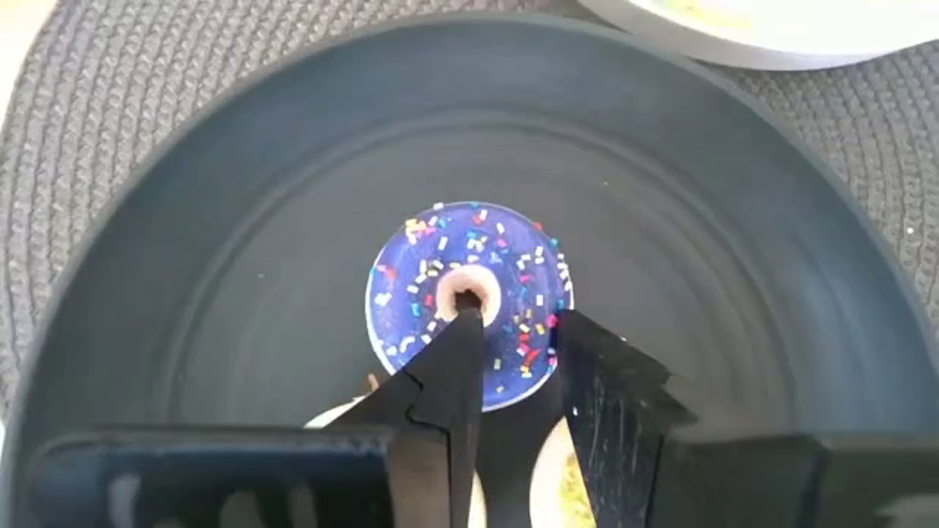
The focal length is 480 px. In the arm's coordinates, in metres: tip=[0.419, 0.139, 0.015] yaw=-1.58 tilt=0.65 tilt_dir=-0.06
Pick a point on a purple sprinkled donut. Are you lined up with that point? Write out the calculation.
Purple sprinkled donut: at (467, 302)
Where the gripper would land if lowered straight down: (516, 343)
Error right in the image ≈ -0.011 m
Error up in the image ≈ 0.009 m
Image right, in the arm's axes = (cos(yaw), sin(yaw)) = (cos(-1.58), sin(-1.58)) = (-0.009, -1.000)
Image up, in the arm's axes = (-sin(yaw), cos(yaw)) = (1.000, -0.009)
Move = error right × image right + error up × image up = -0.011 × (-0.009, -1.000) + 0.009 × (1.000, -0.009) = (0.009, 0.011) m
Target = tip + move = (0.419, 0.139) + (0.009, 0.011) = (0.428, 0.150) m
Distance to move = √(0.009² + 0.011²) = 0.014 m
Lined up (within 0.02 m)? 0.014 < 0.02, so yes
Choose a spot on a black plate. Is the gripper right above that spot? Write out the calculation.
Black plate: at (178, 295)
Where the gripper would land if lowered straight down: (516, 343)
Error right in the image ≈ -0.081 m
Error up in the image ≈ 0.011 m
Image right, in the arm's axes = (cos(yaw), sin(yaw)) = (cos(-1.58), sin(-1.58)) = (-0.009, -1.000)
Image up, in the arm's axes = (-sin(yaw), cos(yaw)) = (1.000, -0.009)
Move = error right × image right + error up × image up = -0.081 × (-0.009, -1.000) + 0.011 × (1.000, -0.009) = (0.012, 0.081) m
Target = tip + move = (0.419, 0.139) + (0.012, 0.081) = (0.431, 0.220) m
Distance to move = √(0.012² + 0.081²) = 0.082 m
Lined up (within 0.02 m)? 0.082 ≥ 0.02, so no
